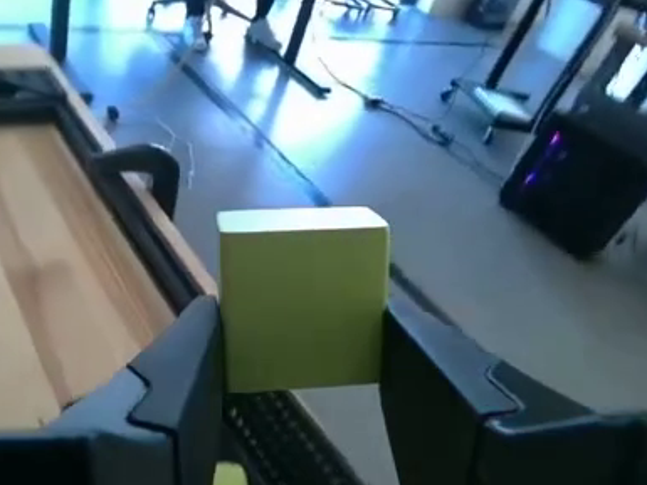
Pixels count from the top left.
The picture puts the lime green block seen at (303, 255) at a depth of 10.2 centimeters.
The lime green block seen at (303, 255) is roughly 3.1 centimeters across.
